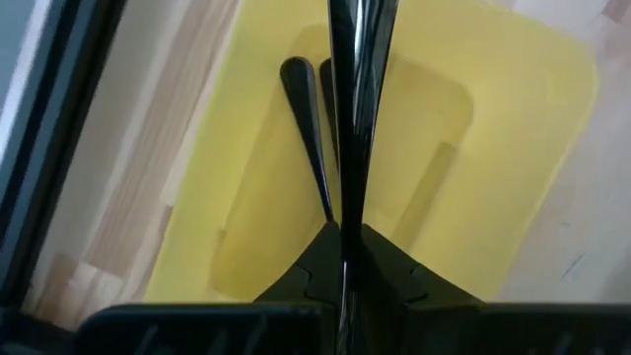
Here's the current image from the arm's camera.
Measured sideways from the fingers, the position of the yellow bin near column 513, row 128 is 10 cm right.
In the wrist view, the vertical jog that puts the tool tip in line with the black utensil near column 355, row 89 is 5 cm up.
Looking through the wrist camera, the vertical separation between the gripper's forward line and the yellow bin near column 513, row 128 is 2 cm up.
